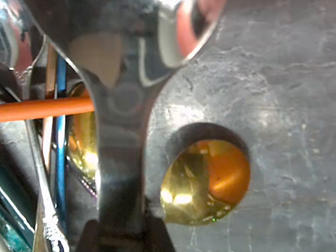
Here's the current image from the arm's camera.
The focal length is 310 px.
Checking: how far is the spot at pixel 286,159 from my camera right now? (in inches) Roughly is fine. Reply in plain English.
The spot at pixel 286,159 sits 7 inches from the camera.
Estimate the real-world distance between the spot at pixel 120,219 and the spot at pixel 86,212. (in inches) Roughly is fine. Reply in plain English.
As the crow flies, the spot at pixel 120,219 to the spot at pixel 86,212 is 5 inches.
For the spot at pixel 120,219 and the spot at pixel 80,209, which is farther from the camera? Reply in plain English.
Ranking the spot at pixel 120,219 and the spot at pixel 80,209 by depth, the farther comes out as the spot at pixel 80,209.
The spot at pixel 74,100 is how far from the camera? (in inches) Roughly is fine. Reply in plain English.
Looking through the camera, the spot at pixel 74,100 is about 6 inches away.
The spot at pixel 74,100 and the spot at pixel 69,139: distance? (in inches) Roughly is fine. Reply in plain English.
The estimated distance from the spot at pixel 69,139 to the spot at pixel 74,100 is 1 inch.
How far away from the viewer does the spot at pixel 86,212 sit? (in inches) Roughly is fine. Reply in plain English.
The estimated depth of the spot at pixel 86,212 from the camera is 8 inches.
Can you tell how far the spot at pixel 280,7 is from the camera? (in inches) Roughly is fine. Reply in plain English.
Looking through the camera, the spot at pixel 280,7 is about 5 inches away.
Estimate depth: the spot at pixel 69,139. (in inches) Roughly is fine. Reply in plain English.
The camera depth at the spot at pixel 69,139 is 6 inches.
